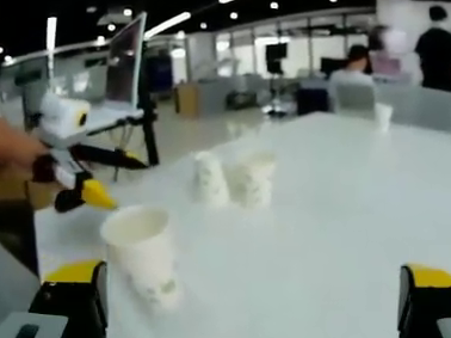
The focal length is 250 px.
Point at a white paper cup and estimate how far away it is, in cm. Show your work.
Location: (210, 184)
Opposite edges: (195, 179), (226, 179)
Size in pixels = 226 - 195 = 31 px
Actual size ~ 5.5 cm
Distance = focal length * actual size / size in pixels = 250 * 5.5 / 31 = 44.4 cm
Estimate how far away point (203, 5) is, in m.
4.612
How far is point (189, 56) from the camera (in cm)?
543.5
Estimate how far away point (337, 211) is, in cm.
39.1
